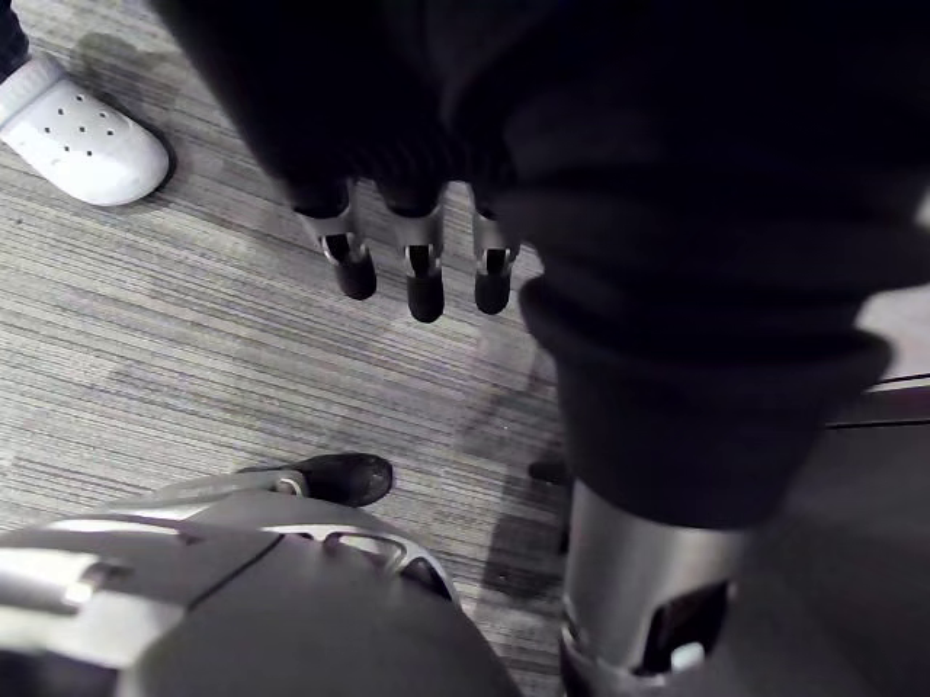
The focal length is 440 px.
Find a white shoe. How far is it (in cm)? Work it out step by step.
Pixel: (80, 131)
Edges: (48, 179), (104, 104)
Apparent size = √((104 - 48)² + (179 - 104)²) = 94 px
Actual size ≈ 9.7 cm
Distance from the camera = focal length · actual size / apparent size = 440 · 9.7 / 94 = 45.4 cm
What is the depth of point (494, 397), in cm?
60.4
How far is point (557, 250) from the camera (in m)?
0.061
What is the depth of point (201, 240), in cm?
50.3
